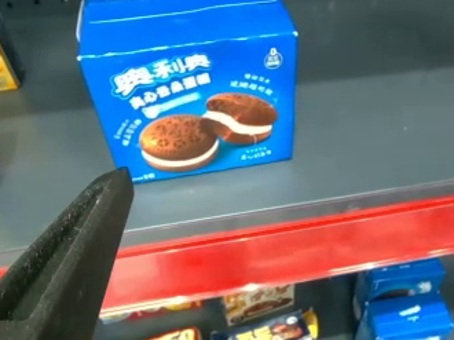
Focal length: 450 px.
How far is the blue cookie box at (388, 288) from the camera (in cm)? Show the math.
Actual size ≈ 12.2 cm
Edges: (353, 297), (444, 274)
Size in pixels = √((444 - 353)² + (297 - 274)²) = 94 px
Distance = focal length · actual size / size in pixels = 450 · 12.2 / 94 = 58.4 cm
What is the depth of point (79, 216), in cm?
10.2
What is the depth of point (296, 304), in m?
0.655
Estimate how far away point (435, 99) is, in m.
0.338
